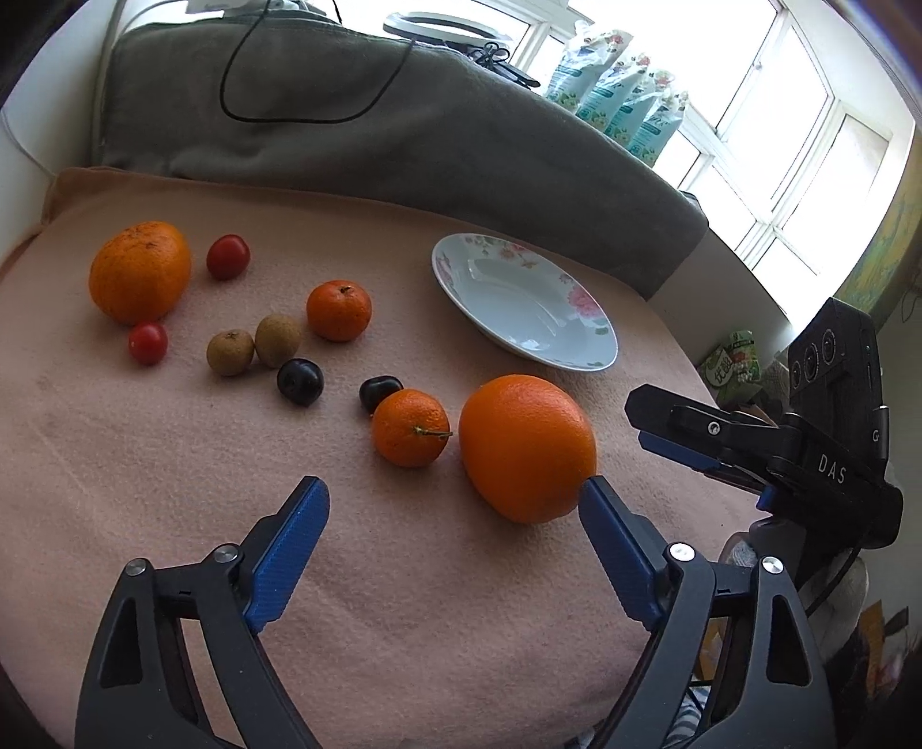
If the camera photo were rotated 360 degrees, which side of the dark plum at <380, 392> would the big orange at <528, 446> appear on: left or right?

right

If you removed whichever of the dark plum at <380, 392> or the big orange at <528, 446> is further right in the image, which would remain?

the dark plum

